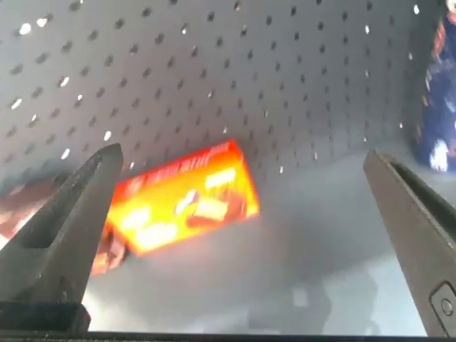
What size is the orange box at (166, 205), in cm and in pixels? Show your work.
Physical size ≈ 16.2 cm
Opposite edges: (112, 226), (249, 175)
Size in pixels = √((249 - 112)² + (226 - 175)²) = 146 px
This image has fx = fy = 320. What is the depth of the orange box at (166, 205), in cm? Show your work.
Depth = focal length · physical size / size in pixels = 320 · 16.2 / 146 = 35.5 cm
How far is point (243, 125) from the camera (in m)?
0.35
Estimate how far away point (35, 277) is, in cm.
6.9
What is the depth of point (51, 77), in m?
0.26
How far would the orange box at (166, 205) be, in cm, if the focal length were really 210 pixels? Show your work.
Depth = focal length · physical size / size in pixels = 210 · 16.2 / 146 = 23.3 cm
